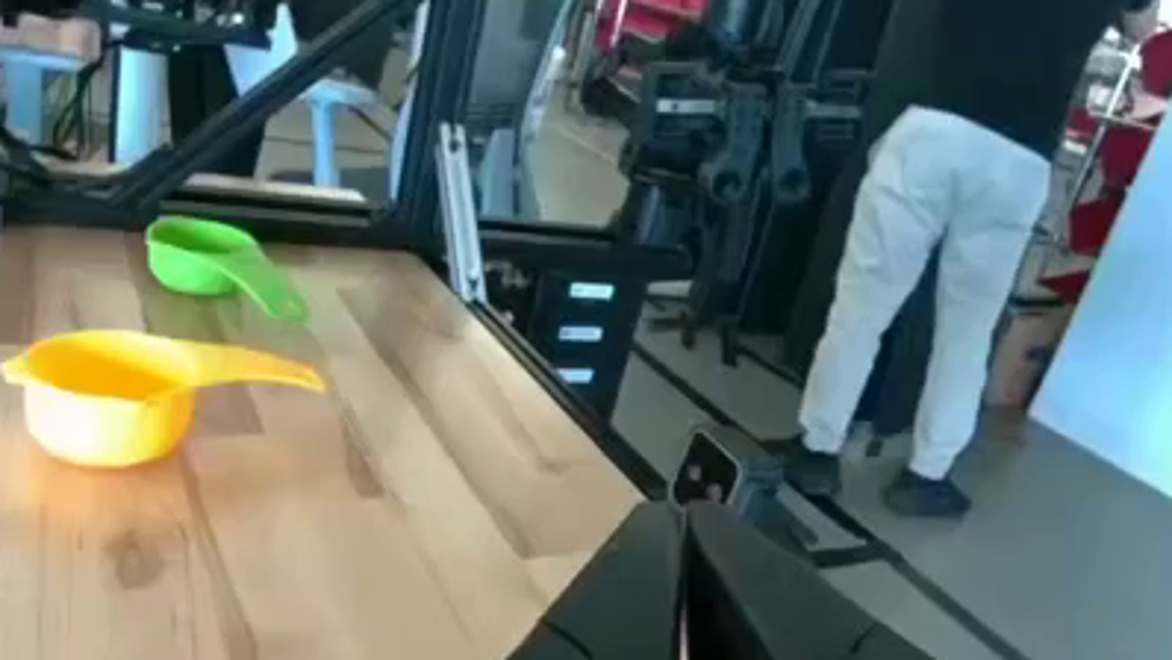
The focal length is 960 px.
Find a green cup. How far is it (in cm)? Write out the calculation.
Location: (213, 260)
Endpoints: (148, 244), (290, 282)
Span in the image = sqrt((290 - 148)^2 + (282 - 244)^2) = 147 px
Actual span ≈ 9.3 cm
Depth = focal length * actual span / span in the image = 960 * 9.3 / 147 = 60.7 cm
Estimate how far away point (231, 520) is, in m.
0.409
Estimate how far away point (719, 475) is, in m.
0.471
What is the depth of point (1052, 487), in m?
3.210
